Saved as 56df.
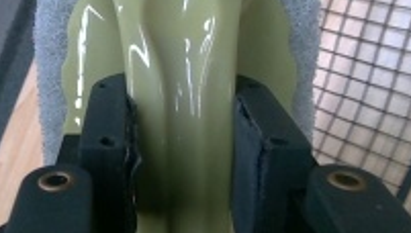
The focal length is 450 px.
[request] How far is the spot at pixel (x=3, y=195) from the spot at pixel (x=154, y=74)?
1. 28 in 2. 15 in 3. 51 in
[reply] 2. 15 in
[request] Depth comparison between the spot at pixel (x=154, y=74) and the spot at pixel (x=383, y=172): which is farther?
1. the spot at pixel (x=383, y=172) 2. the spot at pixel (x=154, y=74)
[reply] 1. the spot at pixel (x=383, y=172)
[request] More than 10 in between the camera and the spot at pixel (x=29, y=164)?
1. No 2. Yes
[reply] 2. Yes
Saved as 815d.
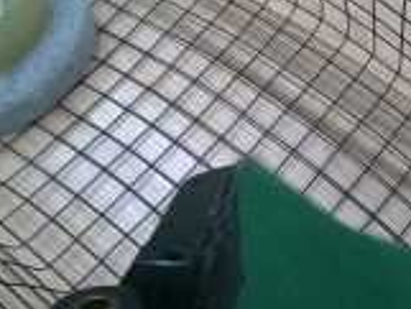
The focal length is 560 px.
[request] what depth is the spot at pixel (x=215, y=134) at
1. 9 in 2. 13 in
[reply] 1. 9 in
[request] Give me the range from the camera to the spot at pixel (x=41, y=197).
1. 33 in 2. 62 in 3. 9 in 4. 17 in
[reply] 3. 9 in
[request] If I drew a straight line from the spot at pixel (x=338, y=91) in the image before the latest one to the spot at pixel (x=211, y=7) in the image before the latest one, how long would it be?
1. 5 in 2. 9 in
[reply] 2. 9 in
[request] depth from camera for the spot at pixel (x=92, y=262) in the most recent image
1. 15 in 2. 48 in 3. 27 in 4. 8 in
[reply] 4. 8 in
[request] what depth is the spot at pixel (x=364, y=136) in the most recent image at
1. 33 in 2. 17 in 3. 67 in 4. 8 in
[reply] 4. 8 in
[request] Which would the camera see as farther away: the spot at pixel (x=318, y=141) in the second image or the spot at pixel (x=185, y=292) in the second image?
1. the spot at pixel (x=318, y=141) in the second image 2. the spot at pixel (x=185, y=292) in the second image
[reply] 1. the spot at pixel (x=318, y=141) in the second image
